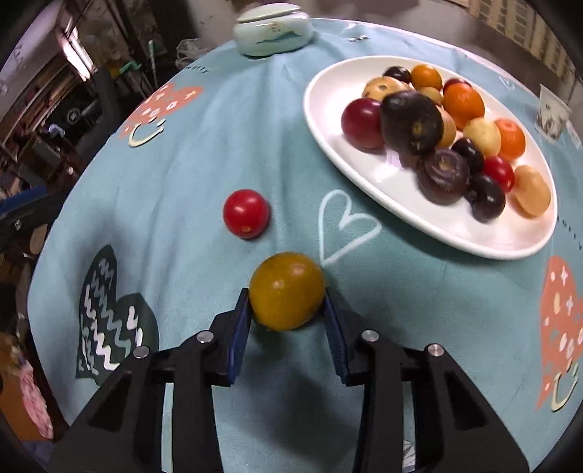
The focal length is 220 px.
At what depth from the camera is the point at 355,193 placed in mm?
141

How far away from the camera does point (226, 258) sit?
14.3 centimetres

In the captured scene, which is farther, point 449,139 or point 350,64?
point 350,64

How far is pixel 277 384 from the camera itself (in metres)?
0.107

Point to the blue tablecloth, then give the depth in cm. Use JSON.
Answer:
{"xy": [204, 146], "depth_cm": 19.0}

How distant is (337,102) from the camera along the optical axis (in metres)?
0.176

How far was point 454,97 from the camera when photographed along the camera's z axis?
0.425ft

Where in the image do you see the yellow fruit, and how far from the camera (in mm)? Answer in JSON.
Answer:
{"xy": [287, 290], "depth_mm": 99}

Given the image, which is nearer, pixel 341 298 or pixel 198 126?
pixel 341 298

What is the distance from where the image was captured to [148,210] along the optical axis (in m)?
0.172

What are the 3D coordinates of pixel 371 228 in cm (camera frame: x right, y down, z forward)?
(5.0, -0.6, 13.0)

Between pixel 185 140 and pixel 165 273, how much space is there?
139 millimetres

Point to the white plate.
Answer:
(364, 175)

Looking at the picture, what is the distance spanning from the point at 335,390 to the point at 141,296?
147mm

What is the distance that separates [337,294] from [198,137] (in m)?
0.195

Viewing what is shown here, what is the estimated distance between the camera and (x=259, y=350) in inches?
4.61

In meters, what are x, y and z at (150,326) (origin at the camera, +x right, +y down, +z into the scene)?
(-0.097, 0.062, 0.126)

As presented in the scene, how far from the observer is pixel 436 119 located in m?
0.102

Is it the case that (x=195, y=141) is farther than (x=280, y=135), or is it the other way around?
(x=195, y=141)

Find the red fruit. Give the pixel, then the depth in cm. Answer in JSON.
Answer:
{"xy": [247, 213], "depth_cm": 13.1}

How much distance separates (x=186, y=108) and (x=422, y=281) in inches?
12.12
